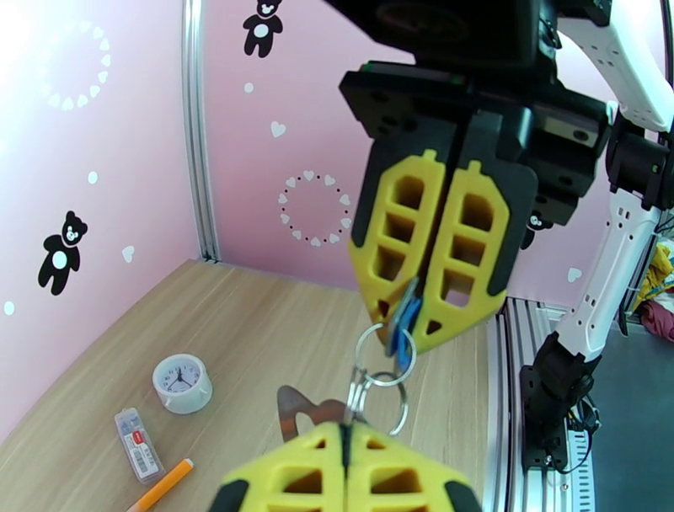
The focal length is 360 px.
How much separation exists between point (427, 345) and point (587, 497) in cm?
44.2

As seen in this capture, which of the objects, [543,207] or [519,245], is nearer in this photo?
[519,245]

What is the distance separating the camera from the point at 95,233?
21.00 inches

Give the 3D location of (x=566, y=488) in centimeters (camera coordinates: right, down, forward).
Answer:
(28.7, 29.1, 30.8)

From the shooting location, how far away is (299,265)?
2.740 ft

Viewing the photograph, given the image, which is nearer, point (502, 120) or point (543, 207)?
point (502, 120)

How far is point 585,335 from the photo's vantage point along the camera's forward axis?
33.1cm

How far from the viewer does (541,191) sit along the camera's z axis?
0.124 metres

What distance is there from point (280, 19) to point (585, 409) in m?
0.900

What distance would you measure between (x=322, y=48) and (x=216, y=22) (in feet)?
0.913

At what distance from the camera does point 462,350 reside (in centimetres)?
56.0

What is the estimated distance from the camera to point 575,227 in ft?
1.918

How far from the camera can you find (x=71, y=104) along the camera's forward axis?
408mm

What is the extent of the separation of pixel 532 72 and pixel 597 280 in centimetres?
32.4

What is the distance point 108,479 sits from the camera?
308mm

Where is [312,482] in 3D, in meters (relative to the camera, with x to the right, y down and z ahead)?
(-0.008, 0.052, 0.071)

